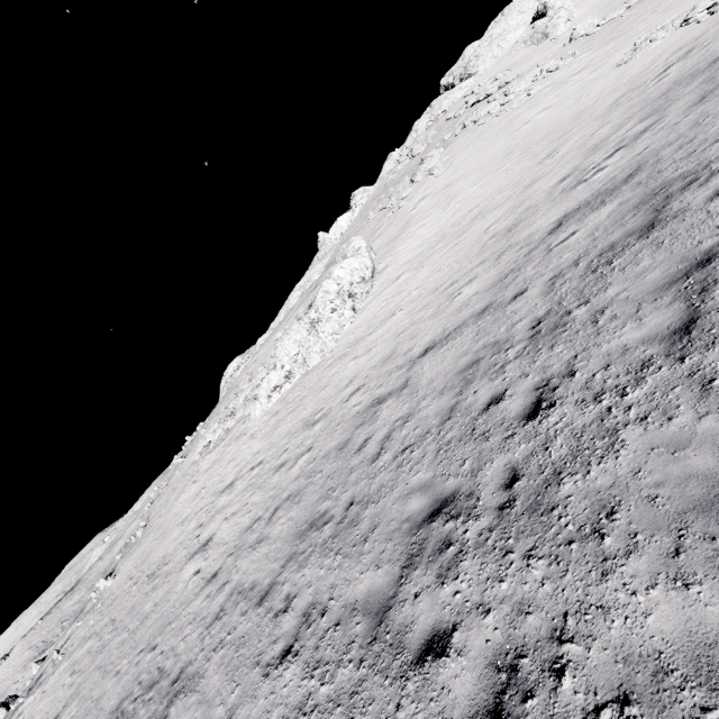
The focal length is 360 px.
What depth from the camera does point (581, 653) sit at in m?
3.15

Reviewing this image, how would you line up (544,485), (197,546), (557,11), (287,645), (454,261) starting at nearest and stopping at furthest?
1. (544,485)
2. (287,645)
3. (197,546)
4. (454,261)
5. (557,11)

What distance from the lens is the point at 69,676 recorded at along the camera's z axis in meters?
14.7

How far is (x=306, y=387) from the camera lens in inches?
730

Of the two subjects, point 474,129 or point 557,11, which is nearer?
point 474,129

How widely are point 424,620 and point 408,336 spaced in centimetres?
1008

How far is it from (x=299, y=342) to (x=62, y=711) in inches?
666

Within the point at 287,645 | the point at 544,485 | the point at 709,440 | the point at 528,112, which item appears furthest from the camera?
the point at 528,112

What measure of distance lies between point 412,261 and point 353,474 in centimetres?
1451

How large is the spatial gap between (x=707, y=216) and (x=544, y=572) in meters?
7.01

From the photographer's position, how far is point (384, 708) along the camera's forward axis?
413 centimetres

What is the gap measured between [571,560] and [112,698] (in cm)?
1369

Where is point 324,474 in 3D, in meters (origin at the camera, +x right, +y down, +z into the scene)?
(-1.03, 3.35, 10.45)

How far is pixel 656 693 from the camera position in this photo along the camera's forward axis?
8.69ft

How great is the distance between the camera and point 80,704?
11.9m

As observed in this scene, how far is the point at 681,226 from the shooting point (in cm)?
683

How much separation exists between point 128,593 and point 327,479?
1368cm

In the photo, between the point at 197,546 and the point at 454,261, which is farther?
the point at 454,261

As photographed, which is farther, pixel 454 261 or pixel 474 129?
pixel 474 129

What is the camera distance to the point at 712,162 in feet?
25.7

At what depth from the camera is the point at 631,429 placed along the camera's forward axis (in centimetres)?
441

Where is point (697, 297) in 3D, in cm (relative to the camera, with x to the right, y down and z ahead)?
(492, -91, 523)

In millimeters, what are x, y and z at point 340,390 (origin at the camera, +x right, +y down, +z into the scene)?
(-763, 1272, 14805)
